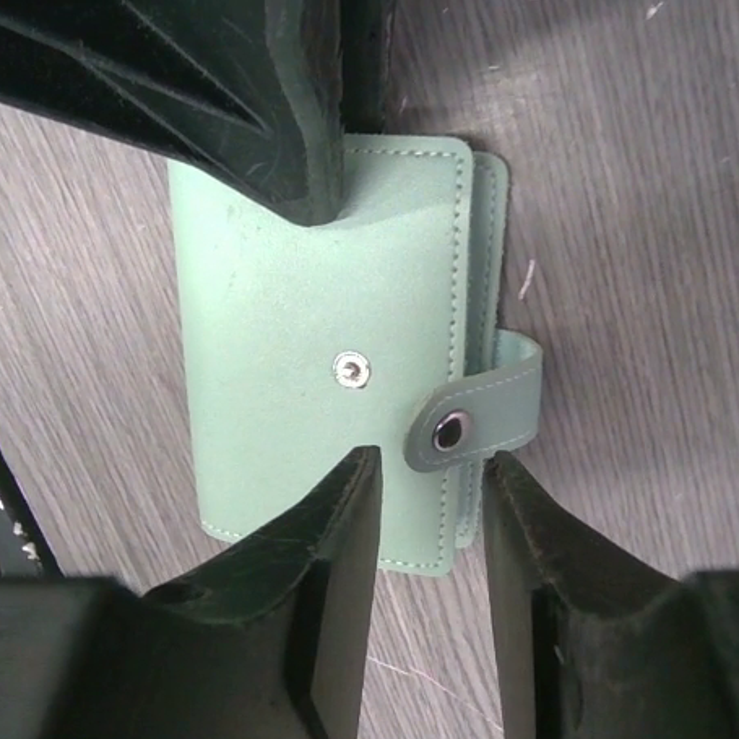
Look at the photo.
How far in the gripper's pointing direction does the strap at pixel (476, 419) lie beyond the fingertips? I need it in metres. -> 0.010 metres ahead.
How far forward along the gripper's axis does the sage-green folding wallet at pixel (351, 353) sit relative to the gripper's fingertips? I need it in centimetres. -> The sage-green folding wallet at pixel (351, 353) is 2.7 centimetres ahead.
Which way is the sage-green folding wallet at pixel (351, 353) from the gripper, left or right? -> Hmm, left.
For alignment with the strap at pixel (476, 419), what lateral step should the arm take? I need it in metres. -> About 0.011 metres right.
